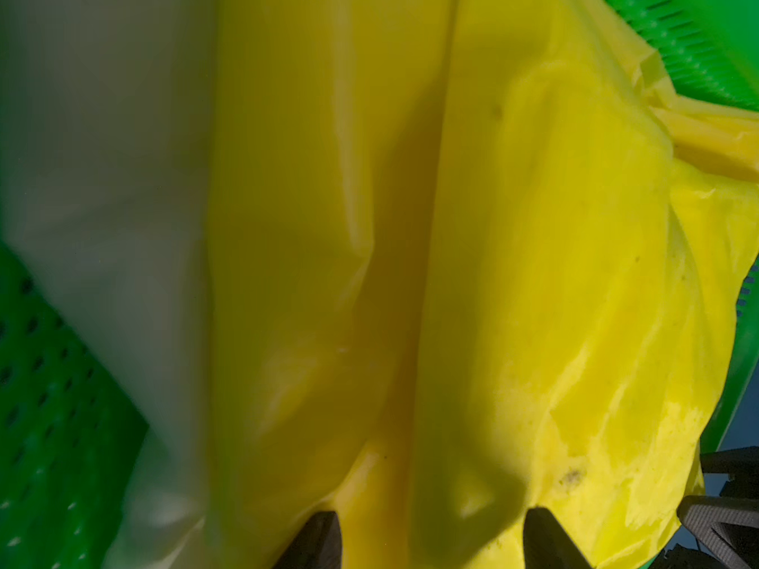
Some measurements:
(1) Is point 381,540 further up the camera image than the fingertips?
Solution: no
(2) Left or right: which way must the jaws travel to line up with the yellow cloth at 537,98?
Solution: right
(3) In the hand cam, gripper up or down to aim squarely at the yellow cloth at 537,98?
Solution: up
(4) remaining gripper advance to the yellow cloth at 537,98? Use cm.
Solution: 1.4cm
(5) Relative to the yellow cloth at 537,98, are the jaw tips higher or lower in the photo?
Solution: lower
